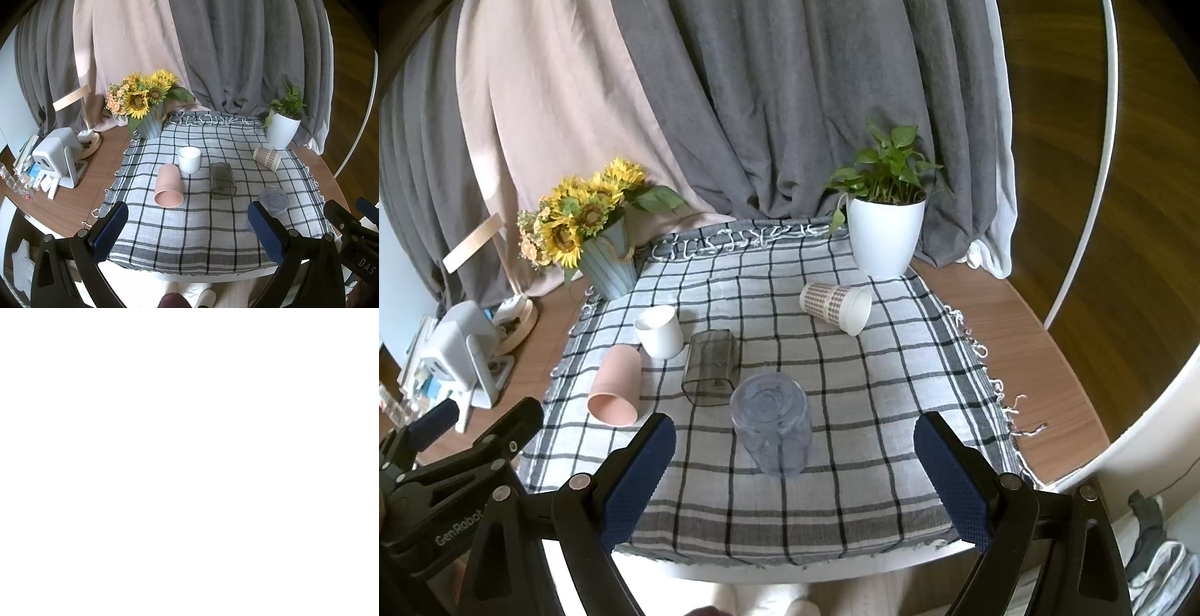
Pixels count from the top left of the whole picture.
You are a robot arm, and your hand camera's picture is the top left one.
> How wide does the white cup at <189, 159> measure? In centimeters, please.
6.3
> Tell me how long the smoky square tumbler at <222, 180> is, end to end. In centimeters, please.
10.6
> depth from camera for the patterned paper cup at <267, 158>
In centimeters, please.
42.7
